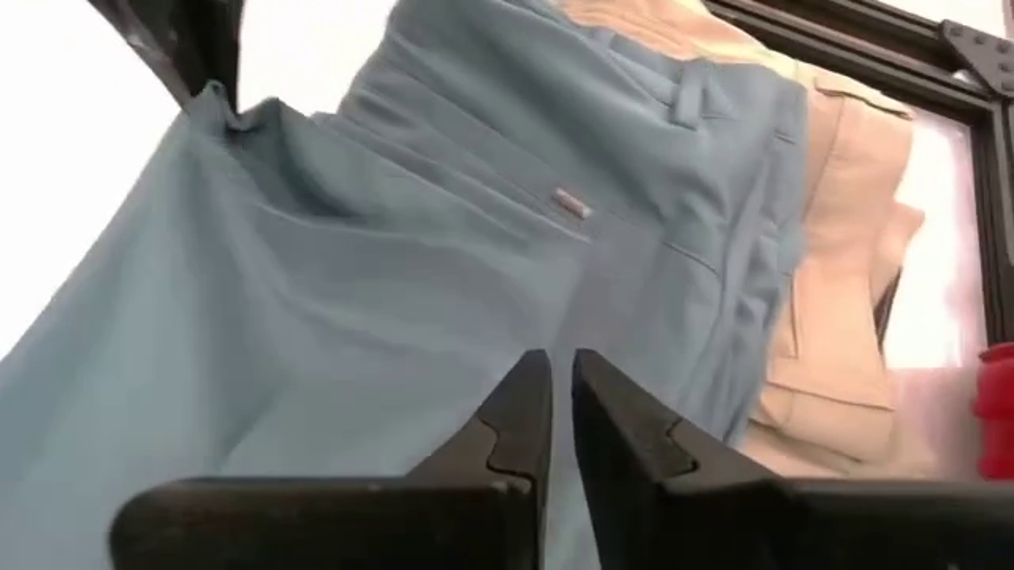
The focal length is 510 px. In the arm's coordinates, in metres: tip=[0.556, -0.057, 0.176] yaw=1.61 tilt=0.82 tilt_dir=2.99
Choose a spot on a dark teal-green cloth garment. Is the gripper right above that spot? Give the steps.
Dark teal-green cloth garment: at (536, 198)
Where the gripper would land: (474, 450)
Offset right in the image ≈ 0.020 m
Offset up in the image ≈ 0.111 m
Image right, in the arm's axes = (cos(yaw), sin(yaw)) = (cos(1.61), sin(1.61)) = (-0.039, 0.999)
Image up, in the arm's axes = (-sin(yaw), cos(yaw)) = (-0.999, -0.039)
Move = offset right · image right + offset up · image up = 0.020 · (-0.039, 0.999) + 0.111 · (-0.999, -0.039) = (-0.112, 0.016) m
Goal = tip + move = (0.556, -0.057) + (-0.112, 0.016) = (0.444, -0.041) m
Distance to move = √((-0.112)² + 0.016²) = 0.113 m
Lined up (within 0.02 m)? 0.113 ≥ 0.02, so no
